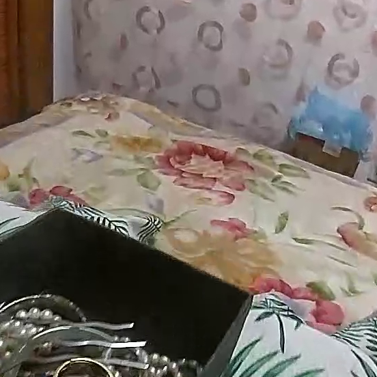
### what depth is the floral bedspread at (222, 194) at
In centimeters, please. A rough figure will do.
104 cm.

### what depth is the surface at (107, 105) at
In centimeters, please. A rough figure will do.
139 cm.

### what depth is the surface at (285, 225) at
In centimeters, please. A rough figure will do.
97 cm.

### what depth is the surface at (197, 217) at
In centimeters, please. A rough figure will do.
91 cm.

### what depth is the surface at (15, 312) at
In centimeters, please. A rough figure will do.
21 cm.

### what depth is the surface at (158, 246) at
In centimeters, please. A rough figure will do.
77 cm.

